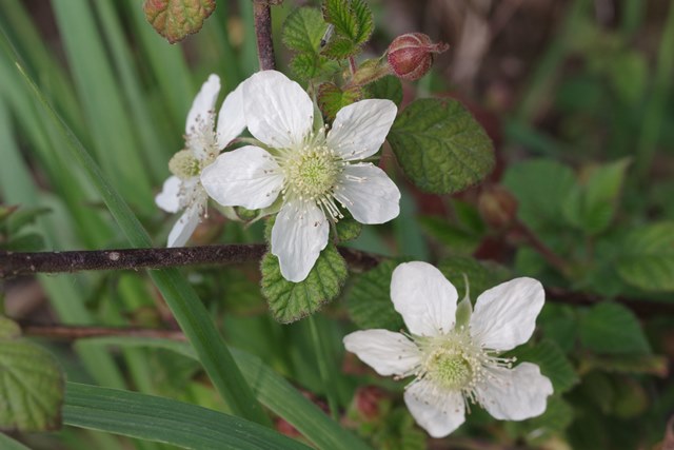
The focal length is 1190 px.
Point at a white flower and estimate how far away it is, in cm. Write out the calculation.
Pixel: (304, 168)
Edges: (243, 98), (382, 222)
Span in the image = √((382 - 243)² + (222 - 98)²) = 186 px
Actual span ≈ 3.1 cm
Depth = focal length × actual span / span in the image = 1190 × 3.1 / 186 = 19.8 cm
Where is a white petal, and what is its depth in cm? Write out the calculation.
Pixel: (243, 178)
Edges: (201, 179), (282, 177)
Span in the image = √((282 - 201)² + (179 - 177)²) = 81 px
Actual span ≈ 1.3 cm
Depth = focal length × actual span / span in the image = 1190 × 1.3 / 81 = 19.1 cm
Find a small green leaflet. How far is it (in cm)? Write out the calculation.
Pixel: (441, 145)
Edges: (397, 117), (486, 175)
Span in the image = √((486 - 397)² + (175 - 117)²) = 106 px
Actual span ≈ 1.8 cm
Depth = focal length × actual span / span in the image = 1190 × 1.8 / 106 = 20.2 cm
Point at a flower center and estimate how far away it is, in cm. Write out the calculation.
Pixel: (312, 172)
Edges: (285, 186), (340, 158)
Span in the image = √((340 - 285)² + (186 - 158)²) = 62 px
Actual span ≈ 1.0 cm
Depth = focal length × actual span / span in the image = 1190 × 1.0 / 62 = 19.2 cm
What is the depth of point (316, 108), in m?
0.197
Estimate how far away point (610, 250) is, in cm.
26.7
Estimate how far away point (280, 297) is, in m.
0.193
